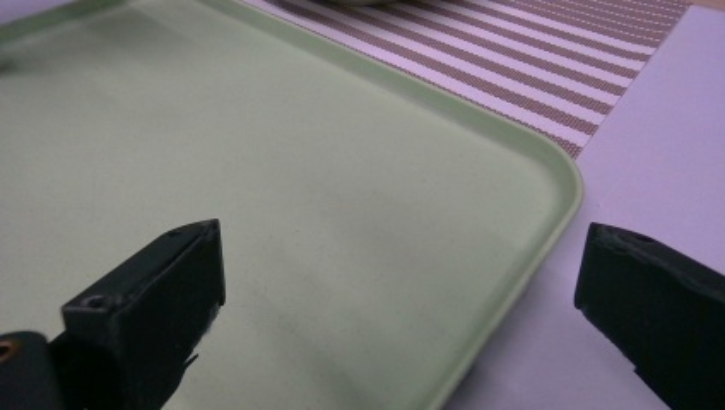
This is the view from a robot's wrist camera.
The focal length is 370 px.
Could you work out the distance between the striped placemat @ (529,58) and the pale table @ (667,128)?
9 cm

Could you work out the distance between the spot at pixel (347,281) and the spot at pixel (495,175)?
9 cm

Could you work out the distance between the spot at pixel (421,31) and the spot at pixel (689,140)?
18 cm

